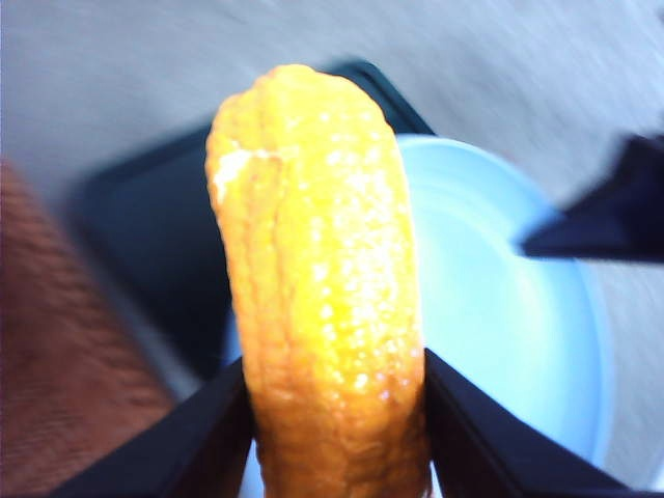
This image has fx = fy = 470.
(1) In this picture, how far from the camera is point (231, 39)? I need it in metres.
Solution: About 0.41 metres.
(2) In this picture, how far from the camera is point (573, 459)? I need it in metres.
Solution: About 0.07 metres.
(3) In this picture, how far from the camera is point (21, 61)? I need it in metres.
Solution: About 0.34 metres.
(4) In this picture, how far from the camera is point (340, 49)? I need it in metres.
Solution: About 0.44 metres.
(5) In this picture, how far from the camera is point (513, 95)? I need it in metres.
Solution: About 0.49 metres.
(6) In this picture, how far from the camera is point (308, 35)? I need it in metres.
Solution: About 0.44 metres.
